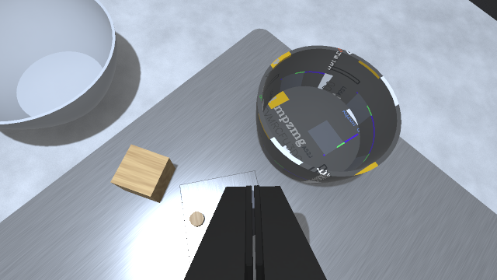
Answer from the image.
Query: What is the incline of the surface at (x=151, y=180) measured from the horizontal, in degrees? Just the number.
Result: 0
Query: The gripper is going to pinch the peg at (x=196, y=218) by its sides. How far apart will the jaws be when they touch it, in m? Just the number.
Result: 0.013
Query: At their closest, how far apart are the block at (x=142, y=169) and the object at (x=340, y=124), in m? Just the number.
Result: 0.088
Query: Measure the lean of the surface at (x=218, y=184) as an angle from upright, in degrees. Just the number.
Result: 90
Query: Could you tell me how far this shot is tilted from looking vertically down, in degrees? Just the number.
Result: 22
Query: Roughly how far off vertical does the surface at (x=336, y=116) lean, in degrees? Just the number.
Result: 90
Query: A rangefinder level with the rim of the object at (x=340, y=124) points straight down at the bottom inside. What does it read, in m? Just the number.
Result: 0.059
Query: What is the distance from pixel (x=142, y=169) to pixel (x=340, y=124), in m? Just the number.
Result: 0.219
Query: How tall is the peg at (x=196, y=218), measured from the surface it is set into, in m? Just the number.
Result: 0.012
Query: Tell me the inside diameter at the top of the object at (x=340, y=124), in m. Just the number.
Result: 0.129
